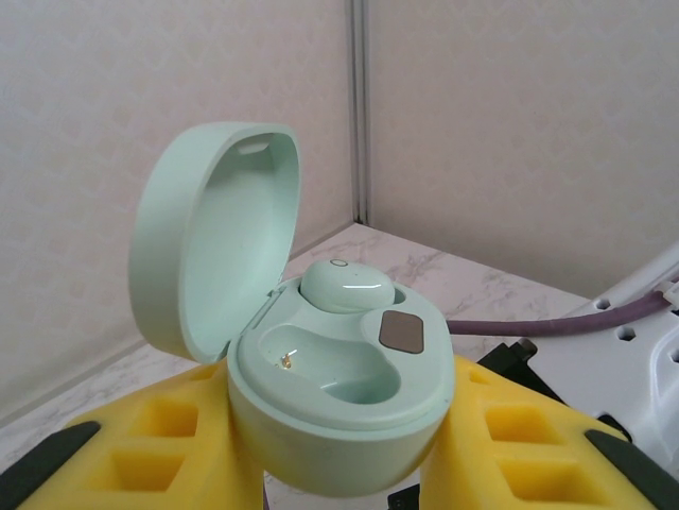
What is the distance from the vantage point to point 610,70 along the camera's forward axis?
61.7cm

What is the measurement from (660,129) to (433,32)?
40.6 centimetres

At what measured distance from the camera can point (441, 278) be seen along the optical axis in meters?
0.78

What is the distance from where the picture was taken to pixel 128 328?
2.166ft

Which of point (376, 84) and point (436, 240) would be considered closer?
point (376, 84)

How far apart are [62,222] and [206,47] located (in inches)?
12.67

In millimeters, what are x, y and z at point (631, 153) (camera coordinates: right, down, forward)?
(462, -158, 643)

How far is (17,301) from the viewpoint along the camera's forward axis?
1.717 feet

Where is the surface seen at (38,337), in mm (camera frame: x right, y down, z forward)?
(-402, 111, 556)

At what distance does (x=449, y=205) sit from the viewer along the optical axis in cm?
89.3

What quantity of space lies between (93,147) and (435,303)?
56.3 cm

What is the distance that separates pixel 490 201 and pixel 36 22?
2.472 feet

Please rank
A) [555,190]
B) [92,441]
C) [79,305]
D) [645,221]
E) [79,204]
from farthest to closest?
[555,190] → [645,221] → [79,305] → [79,204] → [92,441]

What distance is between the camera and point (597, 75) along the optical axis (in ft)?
2.07

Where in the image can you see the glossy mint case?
(318, 426)

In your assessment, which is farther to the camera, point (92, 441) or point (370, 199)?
point (370, 199)

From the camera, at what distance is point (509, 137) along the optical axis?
75.4cm

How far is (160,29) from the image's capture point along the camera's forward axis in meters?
0.56
